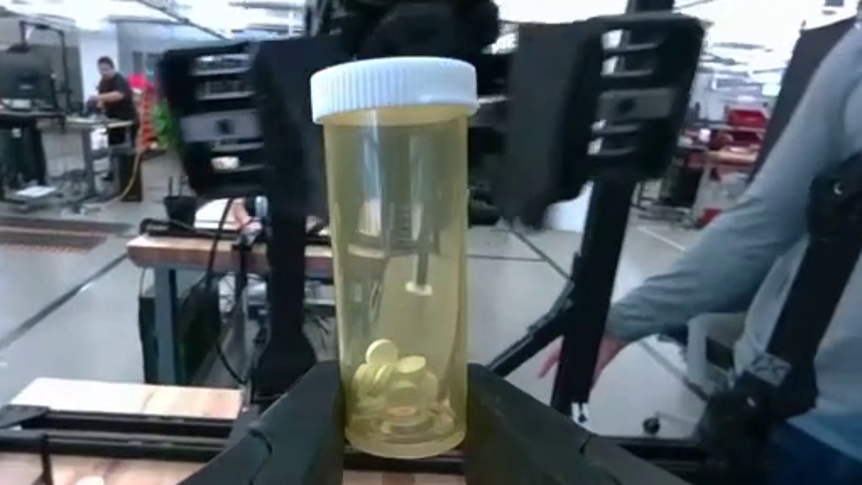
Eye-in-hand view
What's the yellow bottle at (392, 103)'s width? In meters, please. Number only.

0.023

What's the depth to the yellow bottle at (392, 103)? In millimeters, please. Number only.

87

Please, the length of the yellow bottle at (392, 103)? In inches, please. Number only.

2.7

